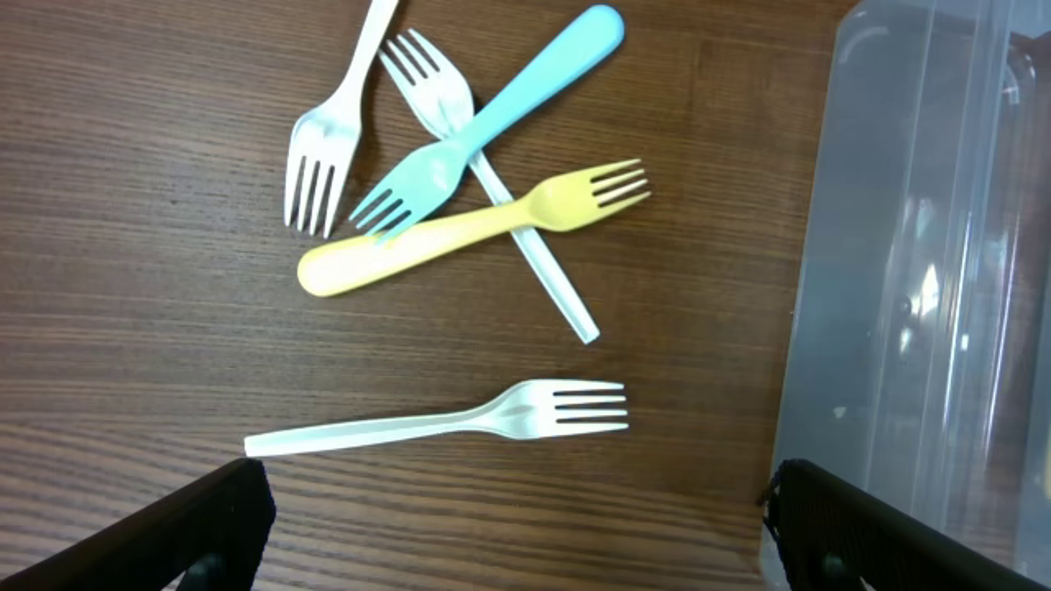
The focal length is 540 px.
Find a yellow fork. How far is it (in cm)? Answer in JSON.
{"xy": [348, 263], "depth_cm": 23.3}
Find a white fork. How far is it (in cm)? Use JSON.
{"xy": [523, 416], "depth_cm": 24.1}
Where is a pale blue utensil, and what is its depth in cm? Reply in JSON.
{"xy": [411, 194], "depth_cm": 23.1}
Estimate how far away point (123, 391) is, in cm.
22.8
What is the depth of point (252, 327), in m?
0.234
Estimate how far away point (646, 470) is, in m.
0.249
